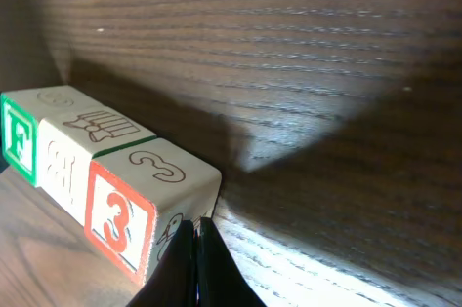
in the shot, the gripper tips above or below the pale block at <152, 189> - below
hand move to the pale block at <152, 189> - 10 mm to the left, 20 mm up and 1 mm forward
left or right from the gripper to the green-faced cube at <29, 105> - left
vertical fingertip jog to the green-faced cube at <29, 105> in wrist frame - 29 mm up
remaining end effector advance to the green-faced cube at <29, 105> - 41 mm
